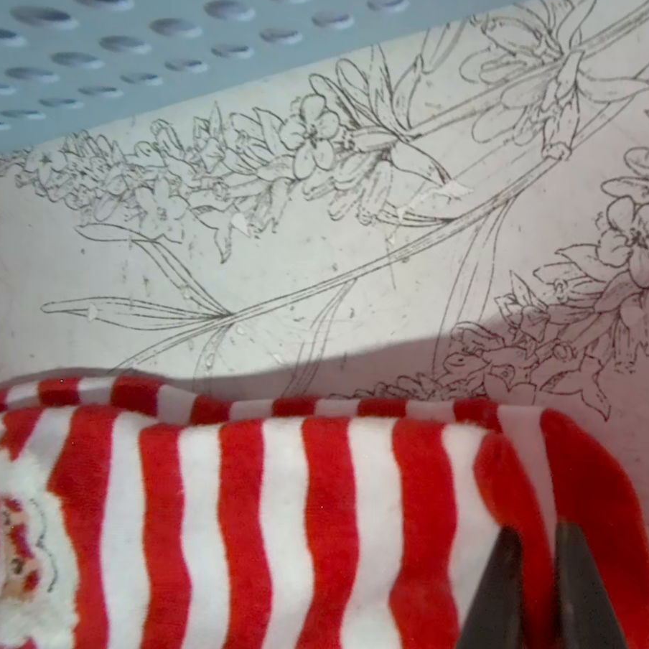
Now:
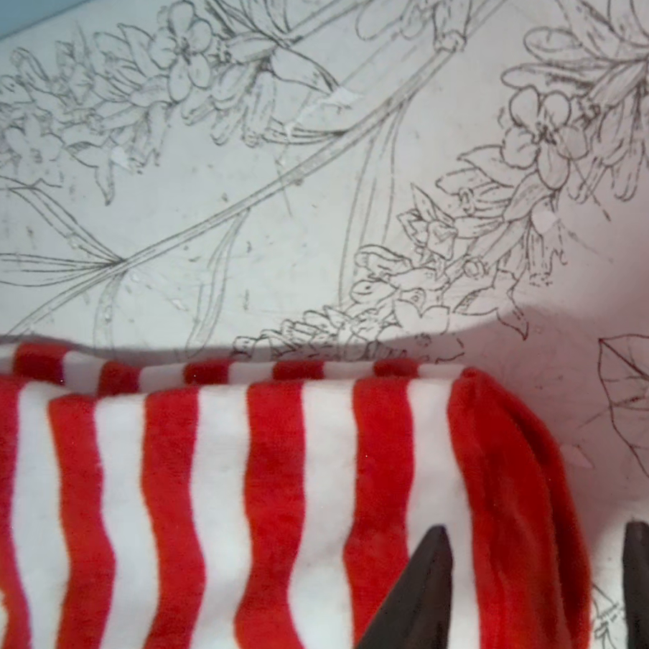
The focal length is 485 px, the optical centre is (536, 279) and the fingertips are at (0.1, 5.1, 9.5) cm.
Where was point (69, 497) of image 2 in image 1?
[153, 522]
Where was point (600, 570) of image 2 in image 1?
out of view
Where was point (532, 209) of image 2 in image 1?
[621, 304]
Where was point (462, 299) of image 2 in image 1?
[549, 379]
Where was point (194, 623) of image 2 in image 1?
out of view
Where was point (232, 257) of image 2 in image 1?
[335, 320]
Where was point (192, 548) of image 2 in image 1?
[261, 576]
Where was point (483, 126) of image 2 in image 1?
[581, 226]
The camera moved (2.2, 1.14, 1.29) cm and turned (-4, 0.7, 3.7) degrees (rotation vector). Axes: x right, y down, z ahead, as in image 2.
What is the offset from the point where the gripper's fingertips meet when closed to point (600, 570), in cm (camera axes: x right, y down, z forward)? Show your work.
Match in image 1: out of view, so can't triangulate
Depth ≈ 12.4 cm
Right of the camera ≈ 1.6 cm
Down from the camera ≈ 6.9 cm
From the fingertips = (right, down, depth) − fingertips = (1.6, 6.9, 12.4) − (0.1, 5.1, 9.5) = (1.5, 1.8, 2.9) cm
Between the fingers? no
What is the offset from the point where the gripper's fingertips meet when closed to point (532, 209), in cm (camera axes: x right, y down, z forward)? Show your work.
Match in image 1: (621, 304)
Lens distortion: small
With the camera's turn undone = (621, 304) rotated by (4, -0.7, -3.7) degrees = (615, 265)
Parallax in x = 615 − 532 = 83 px
Pixels from centre = 615 − 536 = 79 px
Depth = (focal length × move right − pixels from centre × move ahead) / parallax = (485 × 2.2 − 79 × 1.29) / 83 = (1067 − 101.91) / 83 = 965.09 / 83 = 11.6 cm
Right of the camera = (x − centre x) × depth / focal length = (532 − 536) × 11.6 / 485 = -0.1 cm
Down from the camera = (y − centre y) × depth / focal length = (209 − 279) × 11.6 / 485 = -1.7 cm
From the fingertips = (right, down, depth) − fingertips = (-0.1, -1.7, 11.6) − (0.1, 5.1, 9.5) = (-0.2, -6.8, 2.1) cm
Between the fingers? no
